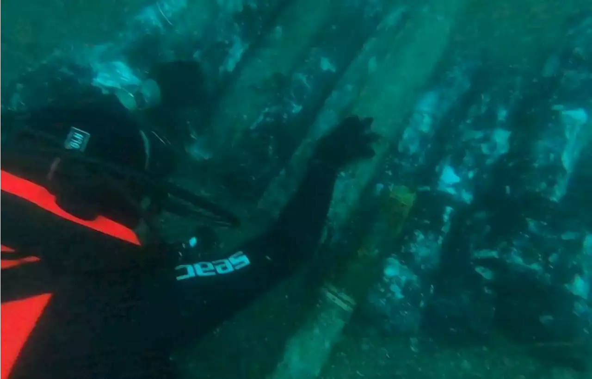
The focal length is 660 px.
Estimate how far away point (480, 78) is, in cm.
159.0
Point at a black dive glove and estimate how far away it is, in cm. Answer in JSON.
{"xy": [347, 143], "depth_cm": 153.6}
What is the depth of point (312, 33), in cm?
167.6
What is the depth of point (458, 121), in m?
1.583
